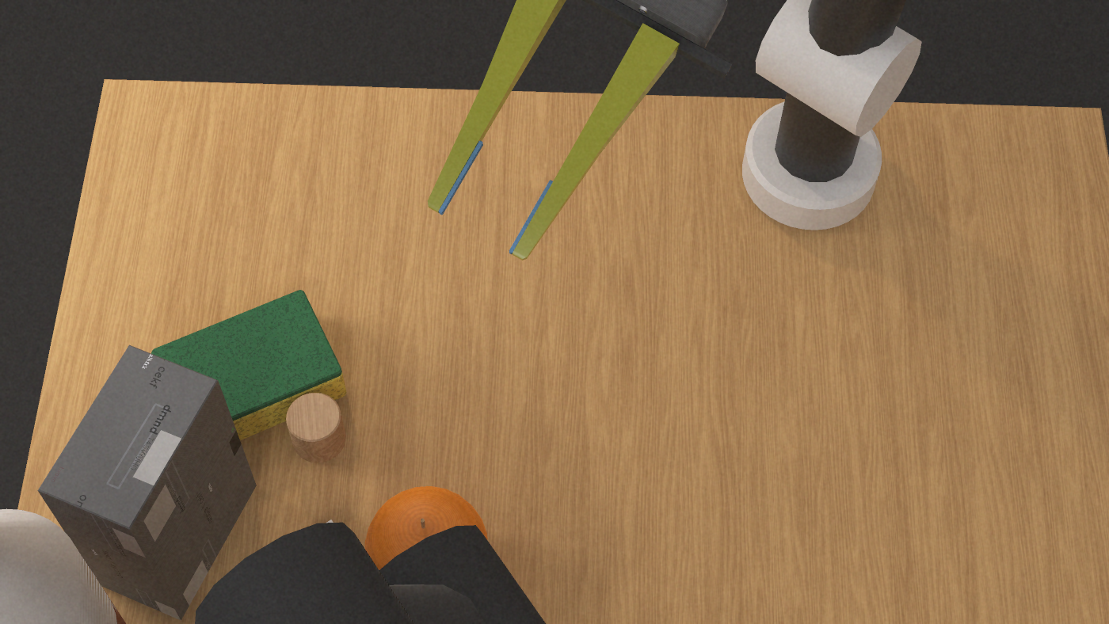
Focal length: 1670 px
From the lens, point column 639, row 118 is about 49 in away.
The estimated depth of point column 338, row 366 from the camera is 44 in.
The distance from the camera to the cylinder near column 316, row 428 comes out to 43 in.
The camera is separated from the box near column 151, row 481 by 37 in.
